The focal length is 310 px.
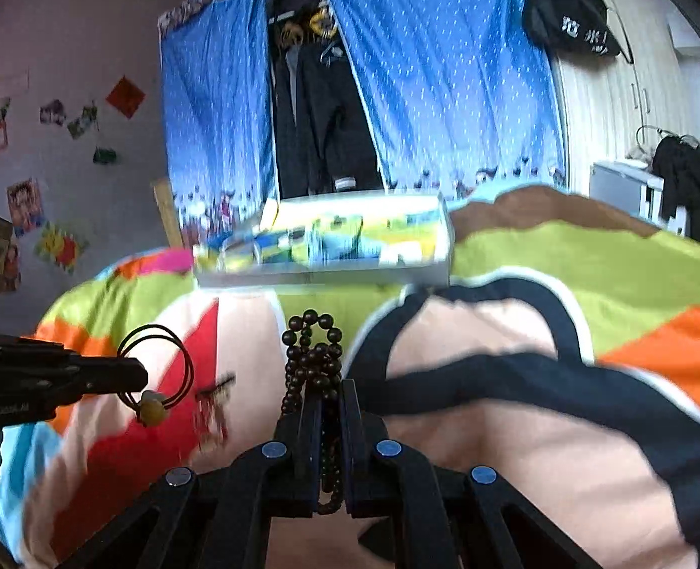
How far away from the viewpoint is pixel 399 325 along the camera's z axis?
0.308 meters

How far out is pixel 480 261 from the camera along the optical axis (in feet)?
1.206

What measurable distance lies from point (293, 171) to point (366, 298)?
0.925 metres

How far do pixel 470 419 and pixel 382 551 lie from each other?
0.413ft

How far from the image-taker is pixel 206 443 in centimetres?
26.4

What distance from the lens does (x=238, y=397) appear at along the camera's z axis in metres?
0.315

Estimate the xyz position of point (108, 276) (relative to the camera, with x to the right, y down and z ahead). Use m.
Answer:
(-0.640, -0.037, 0.639)

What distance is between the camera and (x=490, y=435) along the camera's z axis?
0.204m

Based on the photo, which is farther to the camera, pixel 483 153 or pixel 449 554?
pixel 483 153

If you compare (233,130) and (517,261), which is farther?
(233,130)

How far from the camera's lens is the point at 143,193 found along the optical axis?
208.1cm

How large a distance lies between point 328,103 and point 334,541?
1173 mm

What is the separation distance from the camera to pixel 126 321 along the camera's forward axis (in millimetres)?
466

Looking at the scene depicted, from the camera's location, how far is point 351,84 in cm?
96.5

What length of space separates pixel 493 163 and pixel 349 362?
86.1cm

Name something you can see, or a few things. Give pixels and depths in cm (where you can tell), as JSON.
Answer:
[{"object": "dark beaded bracelet", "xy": [313, 353]}, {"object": "yellowish bead", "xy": [152, 409], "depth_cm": 15.3}, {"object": "thin cord bracelet", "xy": [161, 363]}]

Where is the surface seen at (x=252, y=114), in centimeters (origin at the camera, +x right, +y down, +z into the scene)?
(-35.9, -66.4, 101.9)
